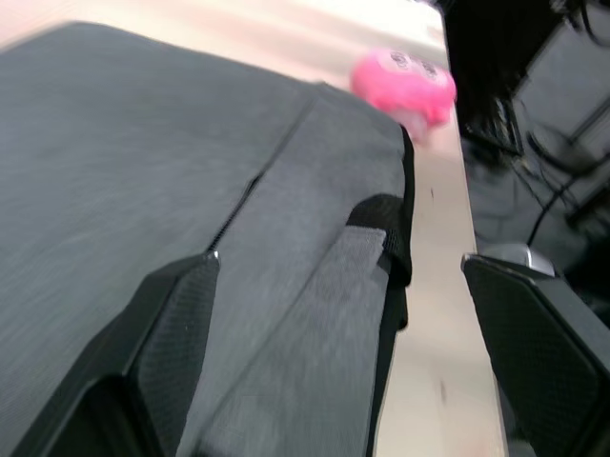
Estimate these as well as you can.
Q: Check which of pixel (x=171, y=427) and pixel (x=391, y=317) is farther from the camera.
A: pixel (x=391, y=317)
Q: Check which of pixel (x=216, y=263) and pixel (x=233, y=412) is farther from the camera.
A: pixel (x=233, y=412)
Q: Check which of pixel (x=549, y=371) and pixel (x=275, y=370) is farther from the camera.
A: pixel (x=275, y=370)
